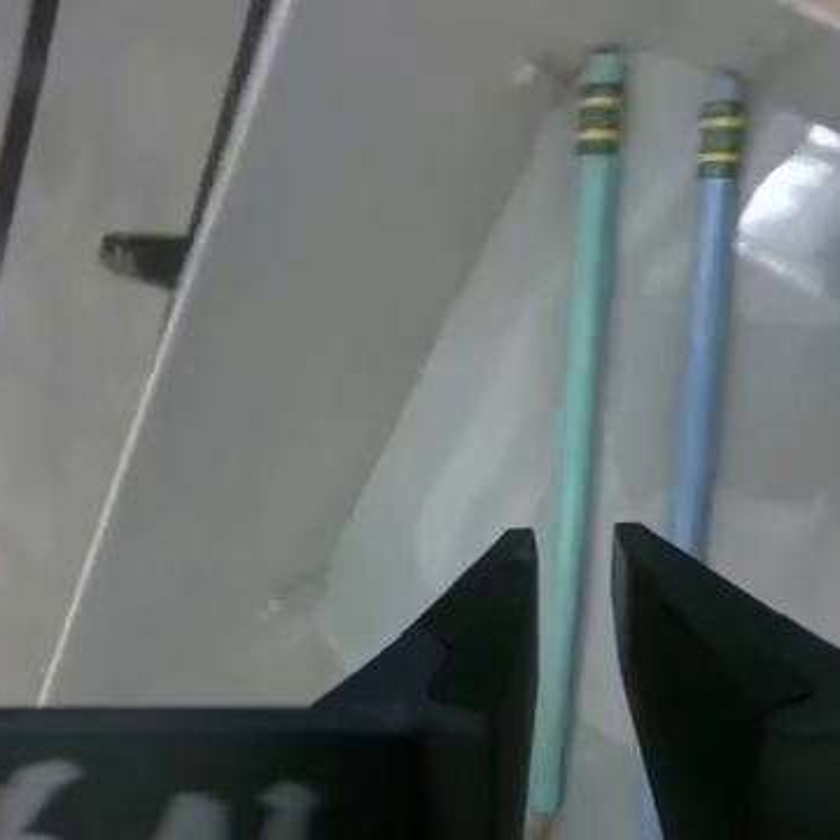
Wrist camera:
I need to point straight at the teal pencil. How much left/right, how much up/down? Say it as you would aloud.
Zero inches right; two inches up.
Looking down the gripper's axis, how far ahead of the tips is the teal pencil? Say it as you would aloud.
Three inches.
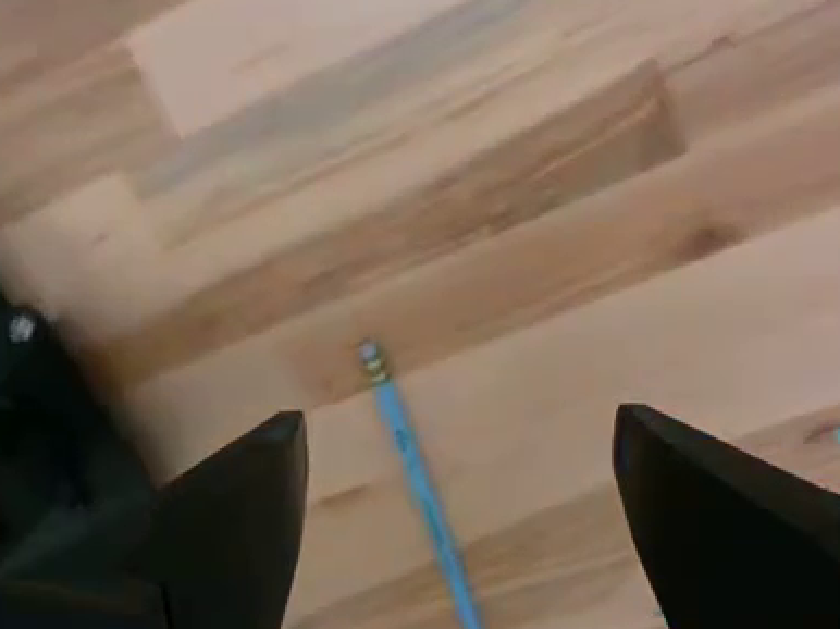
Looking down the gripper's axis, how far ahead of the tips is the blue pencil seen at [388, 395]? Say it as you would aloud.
Eight inches.
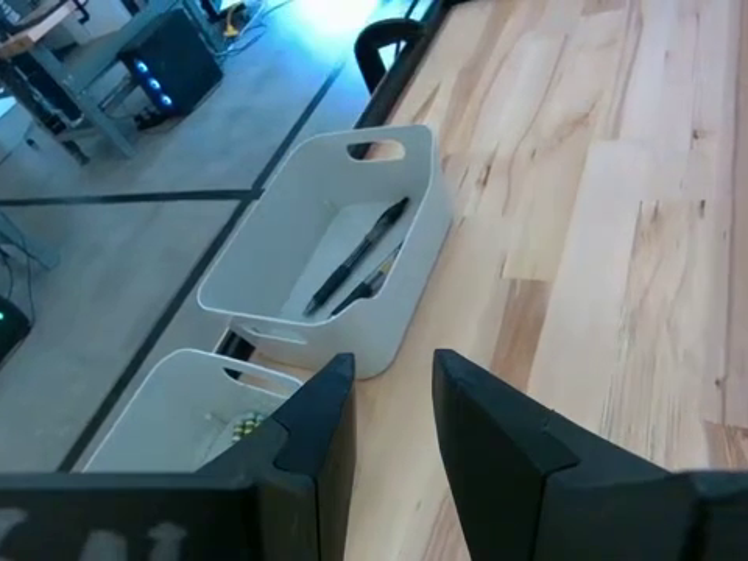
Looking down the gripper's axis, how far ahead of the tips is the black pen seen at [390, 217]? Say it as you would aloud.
Fourteen inches.
